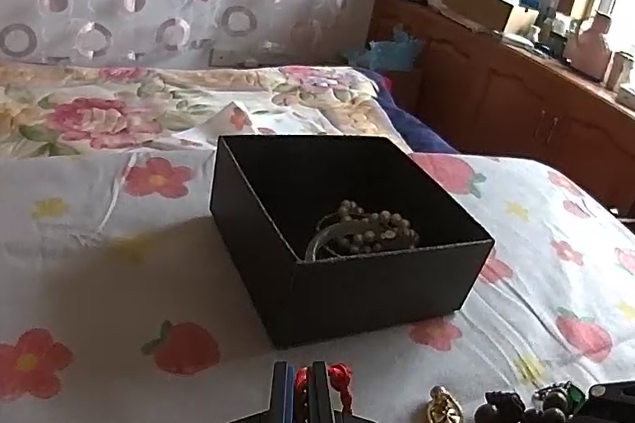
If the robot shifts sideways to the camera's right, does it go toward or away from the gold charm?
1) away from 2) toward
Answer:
2
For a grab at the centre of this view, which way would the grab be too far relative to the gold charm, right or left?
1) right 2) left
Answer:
2
